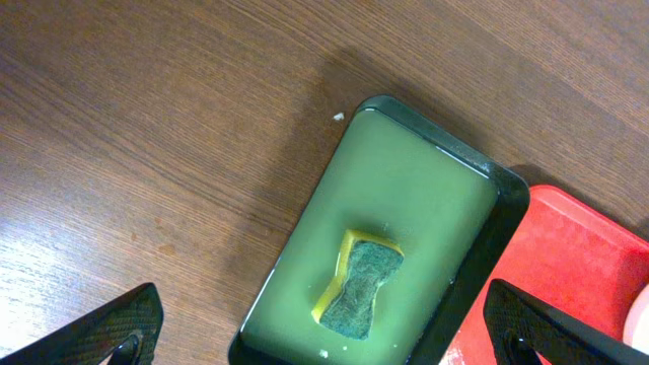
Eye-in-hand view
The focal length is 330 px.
[request] Should the end effector go left or right so it's aligned with the sponge?
A: right
B: left
[reply] A: right
[request] How far in front of the tool tip does the sponge sit along the tool axis, ignoring sideways offset?
A: 376 mm
B: 243 mm
C: 157 mm
[reply] C: 157 mm
